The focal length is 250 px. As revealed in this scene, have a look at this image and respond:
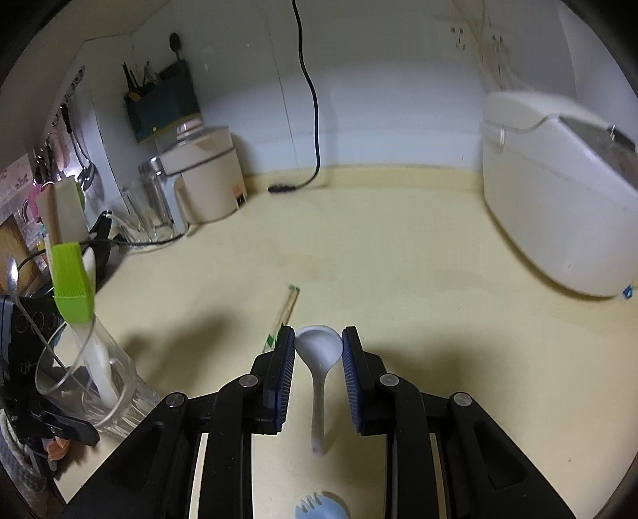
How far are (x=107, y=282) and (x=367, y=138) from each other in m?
0.630

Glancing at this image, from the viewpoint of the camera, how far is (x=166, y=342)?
0.243m

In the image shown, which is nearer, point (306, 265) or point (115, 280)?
point (306, 265)

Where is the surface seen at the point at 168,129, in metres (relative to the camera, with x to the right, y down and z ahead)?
(-0.389, -0.378, 0.482)

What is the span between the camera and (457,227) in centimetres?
32.1

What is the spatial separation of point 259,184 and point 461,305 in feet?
1.695

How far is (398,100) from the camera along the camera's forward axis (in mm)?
366

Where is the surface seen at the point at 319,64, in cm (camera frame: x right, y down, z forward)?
(0.8, -41.0, 35.4)

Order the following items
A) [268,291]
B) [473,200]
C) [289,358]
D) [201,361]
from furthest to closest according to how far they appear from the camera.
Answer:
[473,200] > [268,291] > [201,361] > [289,358]

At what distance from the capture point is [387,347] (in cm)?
19.8

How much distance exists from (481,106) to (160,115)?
0.715m

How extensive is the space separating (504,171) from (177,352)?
44.8cm

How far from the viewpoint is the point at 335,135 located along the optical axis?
452 mm

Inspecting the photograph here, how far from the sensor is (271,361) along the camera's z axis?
93 millimetres

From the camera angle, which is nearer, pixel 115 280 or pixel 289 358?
pixel 289 358

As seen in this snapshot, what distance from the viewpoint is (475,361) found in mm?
164

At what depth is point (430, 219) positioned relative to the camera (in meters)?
0.352

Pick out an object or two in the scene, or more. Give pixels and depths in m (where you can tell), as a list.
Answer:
- cream worktop (419, 288): 0.245 m
- pale blue spork (319, 509)
- white spoon (319, 359): 0.121 m
